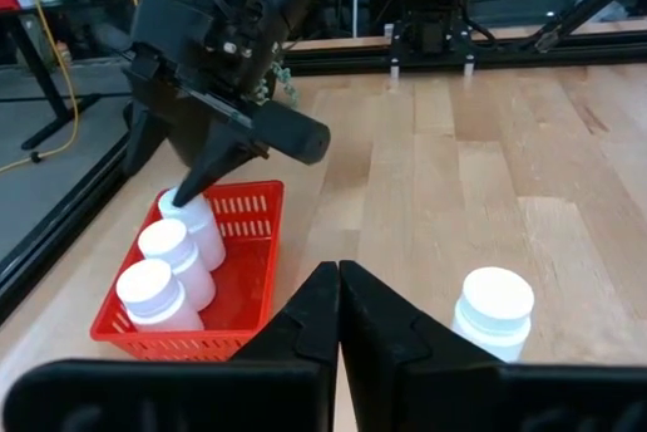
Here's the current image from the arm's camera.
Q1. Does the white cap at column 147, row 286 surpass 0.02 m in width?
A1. Yes

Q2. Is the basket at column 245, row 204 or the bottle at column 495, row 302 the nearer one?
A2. The bottle

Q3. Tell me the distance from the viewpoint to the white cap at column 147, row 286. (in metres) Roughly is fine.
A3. 0.25 m

